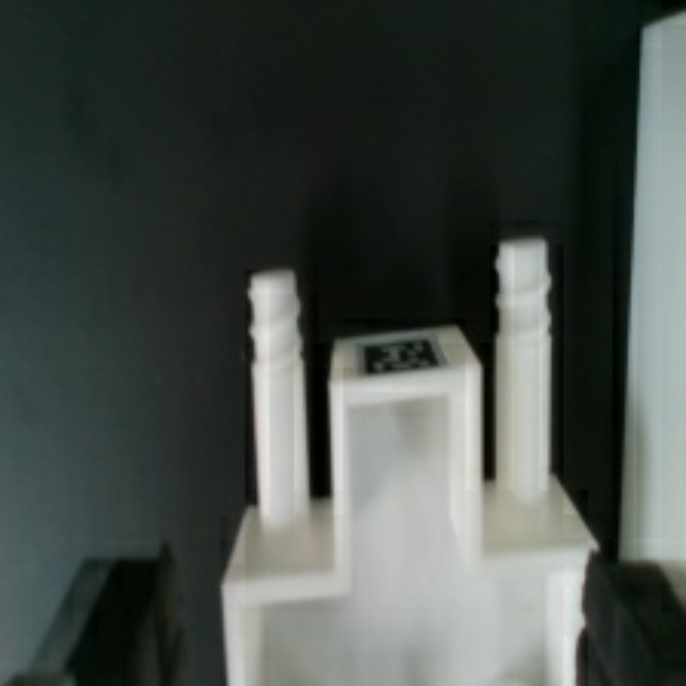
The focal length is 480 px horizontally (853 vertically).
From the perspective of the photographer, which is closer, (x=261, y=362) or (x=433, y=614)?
(x=261, y=362)

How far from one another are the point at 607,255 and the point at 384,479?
0.080 metres

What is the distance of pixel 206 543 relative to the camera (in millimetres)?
162

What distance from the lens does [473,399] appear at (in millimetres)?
126

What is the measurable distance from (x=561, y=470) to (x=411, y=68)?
0.087m

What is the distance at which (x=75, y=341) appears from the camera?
15.4cm

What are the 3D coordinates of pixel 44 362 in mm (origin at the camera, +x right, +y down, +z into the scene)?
(-97, 5, 155)

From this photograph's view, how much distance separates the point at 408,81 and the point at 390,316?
4.1 centimetres

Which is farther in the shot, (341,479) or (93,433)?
(93,433)

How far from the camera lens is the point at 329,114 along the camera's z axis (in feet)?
0.480

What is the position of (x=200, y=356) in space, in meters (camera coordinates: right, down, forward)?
(-0.047, 0.003, 0.155)

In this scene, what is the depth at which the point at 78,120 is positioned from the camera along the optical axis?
14.7 centimetres

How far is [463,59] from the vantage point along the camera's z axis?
5.67 inches

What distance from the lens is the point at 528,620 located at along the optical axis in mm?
162

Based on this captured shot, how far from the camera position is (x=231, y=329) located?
154 millimetres

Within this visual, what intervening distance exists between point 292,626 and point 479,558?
0.067 meters

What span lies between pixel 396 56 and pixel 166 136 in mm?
71

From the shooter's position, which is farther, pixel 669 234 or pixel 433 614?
pixel 433 614

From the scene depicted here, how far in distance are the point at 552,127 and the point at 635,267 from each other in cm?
3.6

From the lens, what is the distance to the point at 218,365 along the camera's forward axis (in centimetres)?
15.5

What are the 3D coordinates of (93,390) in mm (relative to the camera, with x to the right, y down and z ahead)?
(-82, 10, 156)
